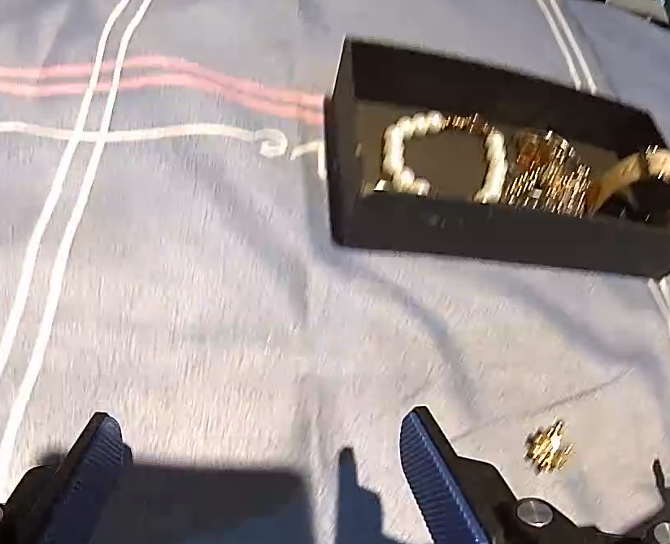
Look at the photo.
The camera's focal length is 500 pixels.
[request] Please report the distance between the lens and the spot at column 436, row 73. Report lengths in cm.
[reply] 23.7 cm
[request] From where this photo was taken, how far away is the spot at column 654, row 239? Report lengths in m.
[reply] 0.207 m
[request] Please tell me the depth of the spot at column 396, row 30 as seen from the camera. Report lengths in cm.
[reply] 28.8 cm
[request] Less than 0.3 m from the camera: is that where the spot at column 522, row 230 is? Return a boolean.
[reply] True
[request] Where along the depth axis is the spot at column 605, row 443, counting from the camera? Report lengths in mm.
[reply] 184 mm
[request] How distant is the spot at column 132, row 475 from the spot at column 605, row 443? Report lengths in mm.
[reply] 188 mm
